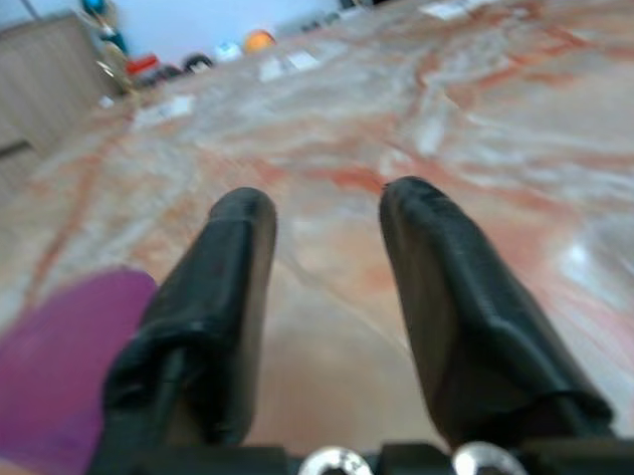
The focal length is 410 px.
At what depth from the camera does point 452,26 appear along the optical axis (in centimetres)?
52.4

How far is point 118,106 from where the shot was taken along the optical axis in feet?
2.677

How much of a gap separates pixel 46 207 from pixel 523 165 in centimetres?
47.9

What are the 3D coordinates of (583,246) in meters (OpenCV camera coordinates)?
(0.132, 0.004, 0.201)

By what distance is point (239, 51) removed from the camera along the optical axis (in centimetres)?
85.4

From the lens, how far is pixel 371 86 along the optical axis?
44.6 cm

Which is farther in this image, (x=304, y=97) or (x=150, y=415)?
(x=304, y=97)

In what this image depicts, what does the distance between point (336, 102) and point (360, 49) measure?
0.174 m

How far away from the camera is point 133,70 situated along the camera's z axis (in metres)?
0.854

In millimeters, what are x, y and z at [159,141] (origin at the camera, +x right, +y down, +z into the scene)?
(-204, -124, 522)

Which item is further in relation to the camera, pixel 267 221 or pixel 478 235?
pixel 267 221

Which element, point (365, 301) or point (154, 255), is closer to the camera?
point (365, 301)

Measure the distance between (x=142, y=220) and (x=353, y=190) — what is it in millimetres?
193

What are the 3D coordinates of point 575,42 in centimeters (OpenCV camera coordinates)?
(24.0, -18.2, 37.7)

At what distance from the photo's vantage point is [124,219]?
37.4 cm

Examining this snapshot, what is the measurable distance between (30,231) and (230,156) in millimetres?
219

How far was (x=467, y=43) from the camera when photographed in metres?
0.460

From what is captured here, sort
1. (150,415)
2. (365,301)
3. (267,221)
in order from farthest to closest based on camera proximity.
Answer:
1. (365,301)
2. (267,221)
3. (150,415)

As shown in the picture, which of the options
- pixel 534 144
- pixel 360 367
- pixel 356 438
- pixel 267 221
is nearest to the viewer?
pixel 267 221

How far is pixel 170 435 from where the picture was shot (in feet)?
0.208

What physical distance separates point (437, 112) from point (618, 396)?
0.264 metres

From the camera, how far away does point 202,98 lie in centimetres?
61.8

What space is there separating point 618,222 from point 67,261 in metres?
0.390
